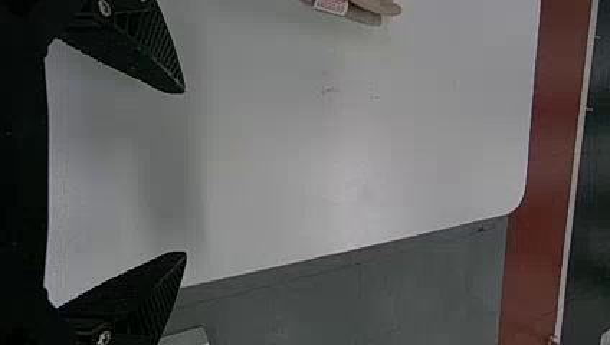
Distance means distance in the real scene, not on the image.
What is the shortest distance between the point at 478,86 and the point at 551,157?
93.40 inches

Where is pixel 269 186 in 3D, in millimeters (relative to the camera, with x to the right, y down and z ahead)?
(-30, 11, 238)

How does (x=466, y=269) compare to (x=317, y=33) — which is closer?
(x=317, y=33)

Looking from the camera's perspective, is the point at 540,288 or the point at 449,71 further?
the point at 540,288

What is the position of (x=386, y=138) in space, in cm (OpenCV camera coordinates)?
(7.1, -3.0, 29.1)

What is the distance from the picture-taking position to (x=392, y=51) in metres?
0.28

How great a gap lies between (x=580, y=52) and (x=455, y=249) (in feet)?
5.88

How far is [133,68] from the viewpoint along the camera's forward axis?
0.474 feet

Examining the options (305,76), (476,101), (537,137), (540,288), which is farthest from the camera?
(540,288)

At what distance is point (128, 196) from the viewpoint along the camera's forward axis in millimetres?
192

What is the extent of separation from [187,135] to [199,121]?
1.2 centimetres

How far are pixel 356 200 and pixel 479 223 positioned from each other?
5.973ft

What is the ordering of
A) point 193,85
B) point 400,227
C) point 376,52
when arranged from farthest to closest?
1. point 400,227
2. point 376,52
3. point 193,85

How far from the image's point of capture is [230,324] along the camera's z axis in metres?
1.07

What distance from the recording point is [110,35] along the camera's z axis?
0.12 metres

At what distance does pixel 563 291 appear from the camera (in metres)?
2.48

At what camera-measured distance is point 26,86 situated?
0.09 meters

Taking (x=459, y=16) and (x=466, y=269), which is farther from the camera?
(x=466, y=269)

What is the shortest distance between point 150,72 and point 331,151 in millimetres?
151

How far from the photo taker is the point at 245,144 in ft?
0.74

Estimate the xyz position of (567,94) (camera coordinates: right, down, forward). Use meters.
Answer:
(1.828, -0.547, 2.193)

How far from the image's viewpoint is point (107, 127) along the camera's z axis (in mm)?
183

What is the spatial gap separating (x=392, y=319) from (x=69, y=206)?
1.58m
